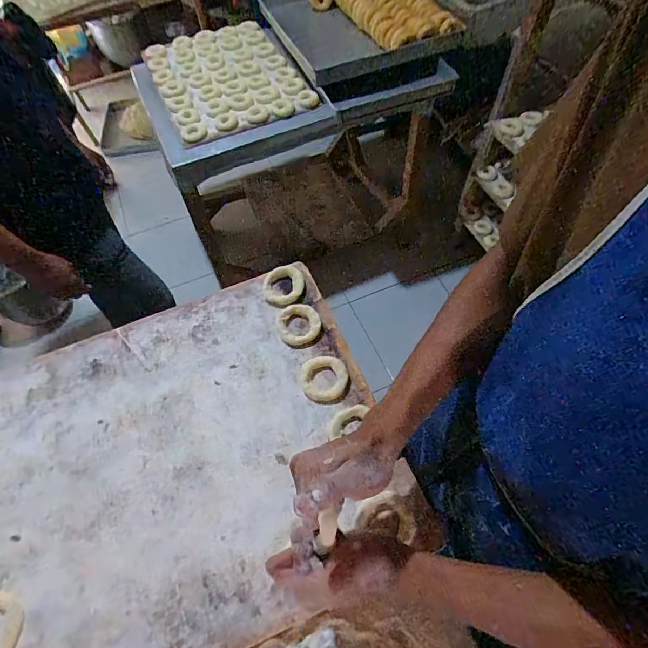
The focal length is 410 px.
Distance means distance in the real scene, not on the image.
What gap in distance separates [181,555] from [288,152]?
43.29 inches

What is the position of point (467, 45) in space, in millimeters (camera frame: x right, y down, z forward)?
(451, -874, 1275)

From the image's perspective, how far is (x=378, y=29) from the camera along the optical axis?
1285 mm

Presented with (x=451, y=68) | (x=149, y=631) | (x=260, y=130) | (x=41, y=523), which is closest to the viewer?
(x=149, y=631)

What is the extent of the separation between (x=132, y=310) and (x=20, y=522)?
2.714 feet

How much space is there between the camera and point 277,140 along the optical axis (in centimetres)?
117.8

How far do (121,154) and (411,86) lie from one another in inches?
68.65

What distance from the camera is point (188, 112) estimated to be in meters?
1.191

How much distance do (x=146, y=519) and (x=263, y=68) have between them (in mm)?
1309

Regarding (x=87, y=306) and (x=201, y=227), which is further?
(x=87, y=306)

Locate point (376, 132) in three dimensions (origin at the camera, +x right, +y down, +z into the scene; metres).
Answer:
(0.171, -0.630, 1.336)

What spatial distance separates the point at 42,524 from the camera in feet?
1.524

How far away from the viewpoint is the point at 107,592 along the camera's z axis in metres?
0.429

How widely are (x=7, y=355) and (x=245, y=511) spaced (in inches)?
71.34

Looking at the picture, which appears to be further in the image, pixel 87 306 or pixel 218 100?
pixel 87 306

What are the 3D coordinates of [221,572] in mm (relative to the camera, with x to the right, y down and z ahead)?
(-109, 265, 434)

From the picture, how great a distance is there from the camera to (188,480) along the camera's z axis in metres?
0.481

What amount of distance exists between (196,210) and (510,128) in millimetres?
1032

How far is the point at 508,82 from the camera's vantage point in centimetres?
135.5

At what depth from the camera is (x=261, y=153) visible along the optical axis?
3.884 feet

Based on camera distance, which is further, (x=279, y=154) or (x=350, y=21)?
(x=350, y=21)

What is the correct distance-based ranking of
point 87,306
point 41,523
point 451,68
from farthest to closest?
point 87,306, point 451,68, point 41,523

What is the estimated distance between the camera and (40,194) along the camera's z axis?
98.2 cm
